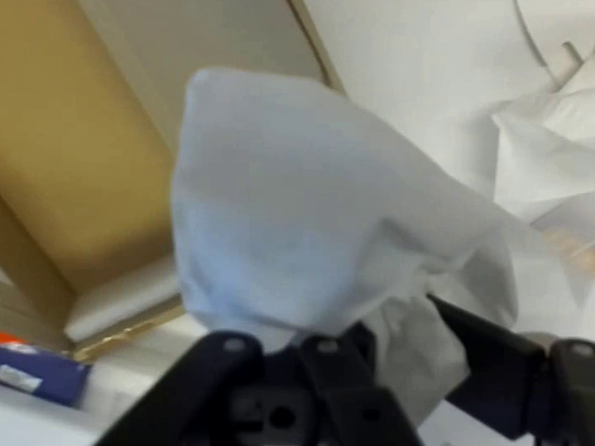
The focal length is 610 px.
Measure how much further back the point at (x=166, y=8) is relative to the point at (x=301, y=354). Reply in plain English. 0.207 m behind.
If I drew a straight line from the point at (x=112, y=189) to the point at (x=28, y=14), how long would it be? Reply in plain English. Around 0.103 m, point to point.
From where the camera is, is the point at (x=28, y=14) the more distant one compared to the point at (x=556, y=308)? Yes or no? yes
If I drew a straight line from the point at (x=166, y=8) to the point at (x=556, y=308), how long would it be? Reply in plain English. My estimate is 0.254 m.
